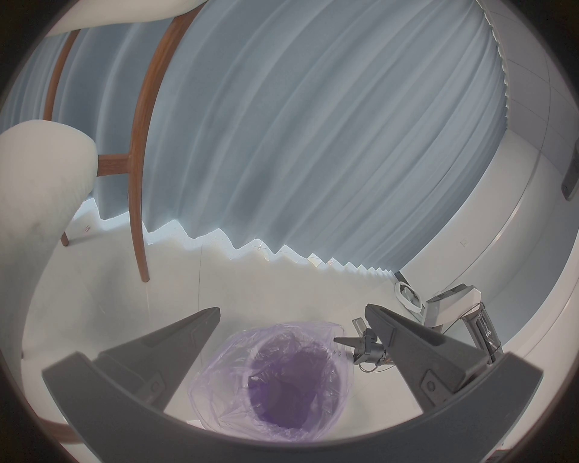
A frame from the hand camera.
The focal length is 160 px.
The depth gap between the point at (296, 97) and the farther point at (307, 157) is 6.5 in.
The camera sees the point at (244, 155) at a depth of 18.4 in.
Comparing the point at (265, 119) with the point at (362, 140), the nearer to the camera is the point at (265, 119).
The camera is separated from the point at (309, 369) by 11.3 in.
The 3D distance between the point at (244, 155) and the point at (426, 278) comes to 90.5 in.
In camera coordinates, the point at (426, 278) has a depth of 60.1 in.
The vector from the point at (296, 97) to the point at (307, 157) has a length of 8.6 in.
